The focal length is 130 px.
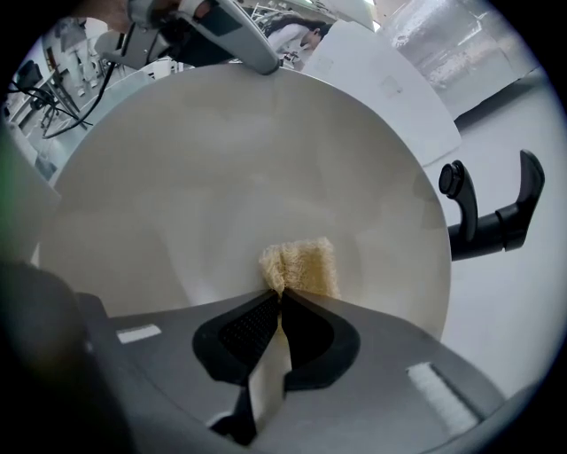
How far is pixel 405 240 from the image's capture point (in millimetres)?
101

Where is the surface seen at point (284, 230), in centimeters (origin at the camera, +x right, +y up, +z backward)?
(0.3, -0.7, -12.4)

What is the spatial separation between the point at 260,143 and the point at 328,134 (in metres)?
0.073

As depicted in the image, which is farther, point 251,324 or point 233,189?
point 233,189

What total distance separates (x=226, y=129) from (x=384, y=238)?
188 millimetres

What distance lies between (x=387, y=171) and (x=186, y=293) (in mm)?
223

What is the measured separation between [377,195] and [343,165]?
47 mm

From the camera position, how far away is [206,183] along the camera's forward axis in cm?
11.2

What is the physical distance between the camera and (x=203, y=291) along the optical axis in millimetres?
104

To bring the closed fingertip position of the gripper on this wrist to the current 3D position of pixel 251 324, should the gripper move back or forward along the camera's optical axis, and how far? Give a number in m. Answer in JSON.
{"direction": "back", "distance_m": 0.032}

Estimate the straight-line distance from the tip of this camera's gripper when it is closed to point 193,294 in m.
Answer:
0.077

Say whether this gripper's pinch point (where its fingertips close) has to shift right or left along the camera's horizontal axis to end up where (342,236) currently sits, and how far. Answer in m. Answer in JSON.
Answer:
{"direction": "right", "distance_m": 0.066}

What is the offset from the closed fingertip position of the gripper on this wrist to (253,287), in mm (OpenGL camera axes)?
(-20, -9, -14)

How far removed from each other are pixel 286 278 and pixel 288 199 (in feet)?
0.246

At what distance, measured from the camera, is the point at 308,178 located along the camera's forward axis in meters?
0.132

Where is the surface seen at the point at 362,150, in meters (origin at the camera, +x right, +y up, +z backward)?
(0.082, 0.075, -0.113)

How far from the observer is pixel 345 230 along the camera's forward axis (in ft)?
0.408

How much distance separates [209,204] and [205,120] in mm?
87

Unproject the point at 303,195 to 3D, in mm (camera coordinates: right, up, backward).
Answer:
(22, 29, -131)

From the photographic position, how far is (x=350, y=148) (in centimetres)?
11.9

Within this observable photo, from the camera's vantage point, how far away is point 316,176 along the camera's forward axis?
132 millimetres

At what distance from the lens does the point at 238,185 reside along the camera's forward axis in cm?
11.9

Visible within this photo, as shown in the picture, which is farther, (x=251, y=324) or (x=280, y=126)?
(x=280, y=126)

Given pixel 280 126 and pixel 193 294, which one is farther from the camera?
pixel 280 126

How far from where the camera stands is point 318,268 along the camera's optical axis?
4.53 inches
